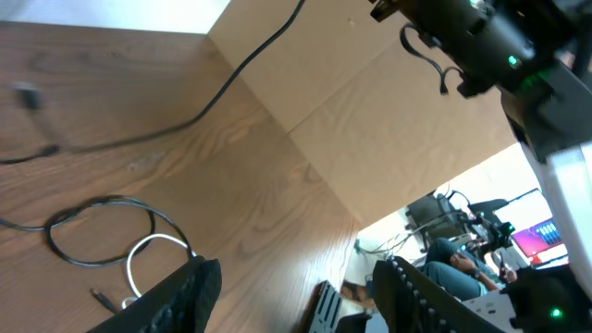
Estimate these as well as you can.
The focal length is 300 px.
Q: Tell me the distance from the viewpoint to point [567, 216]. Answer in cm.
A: It's 25.9cm away.
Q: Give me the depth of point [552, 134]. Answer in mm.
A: Roughly 229mm.
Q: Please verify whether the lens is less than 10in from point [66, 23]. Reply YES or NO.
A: NO
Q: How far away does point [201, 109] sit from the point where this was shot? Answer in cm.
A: Close to 72.8cm.
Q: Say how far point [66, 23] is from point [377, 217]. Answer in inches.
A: approx 36.4in
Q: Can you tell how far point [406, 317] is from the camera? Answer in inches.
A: Roughly 3.1in.
